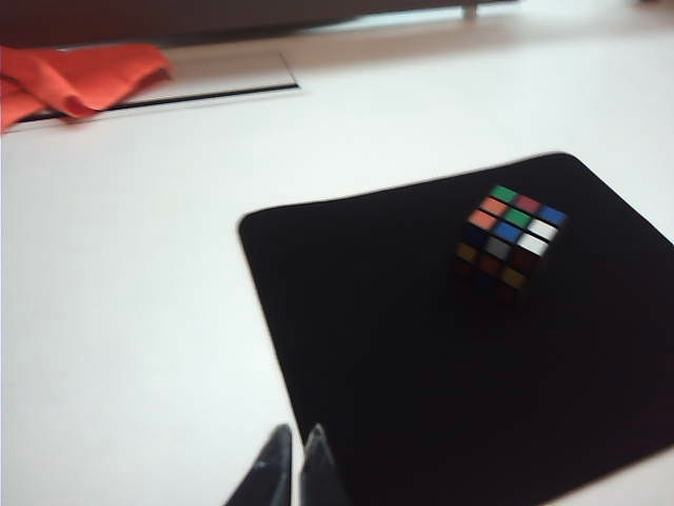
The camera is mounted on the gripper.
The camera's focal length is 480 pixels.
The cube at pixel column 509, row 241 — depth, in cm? 33.8 cm from the camera.
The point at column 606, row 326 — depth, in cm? 36.3 cm from the camera.
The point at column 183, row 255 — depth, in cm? 39.4 cm from the camera.
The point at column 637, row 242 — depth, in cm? 42.7 cm from the camera.
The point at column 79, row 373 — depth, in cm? 31.9 cm from the camera.
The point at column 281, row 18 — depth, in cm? 65.4 cm from the camera.
